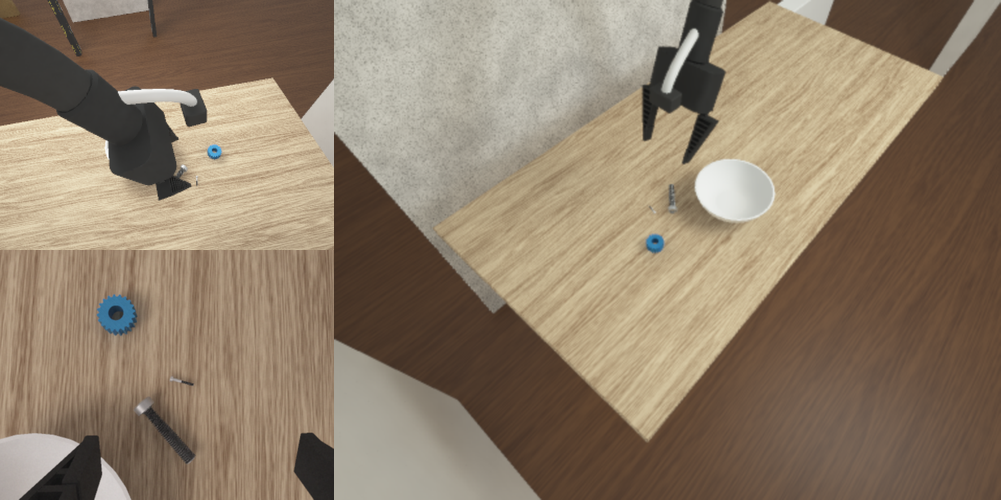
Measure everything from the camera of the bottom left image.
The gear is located 17 centimetres from the end effector's fingertips.
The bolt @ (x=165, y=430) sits 12 centimetres from the gripper's fingertips.
